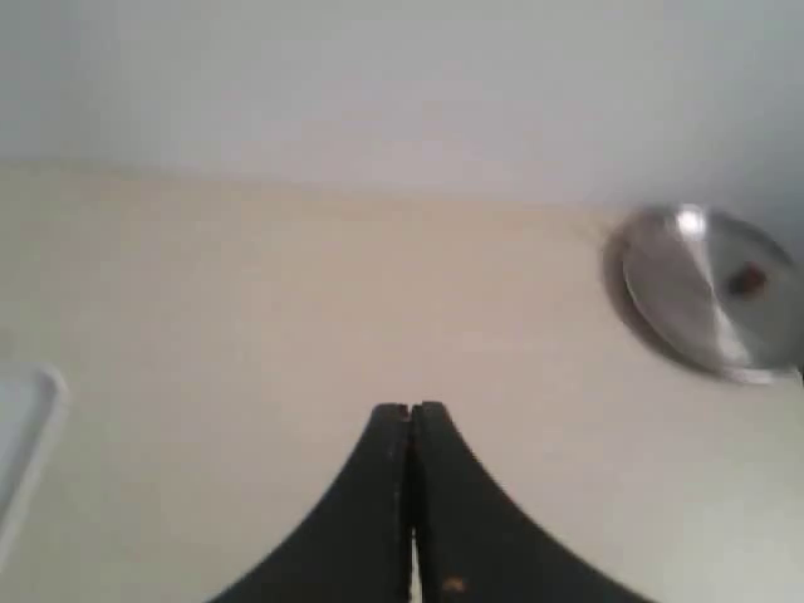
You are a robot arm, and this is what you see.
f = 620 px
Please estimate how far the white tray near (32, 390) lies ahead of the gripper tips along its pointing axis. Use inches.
11.4 in
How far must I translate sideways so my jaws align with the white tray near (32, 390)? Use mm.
258 mm to the left
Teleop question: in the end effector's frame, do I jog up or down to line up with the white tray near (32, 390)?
down
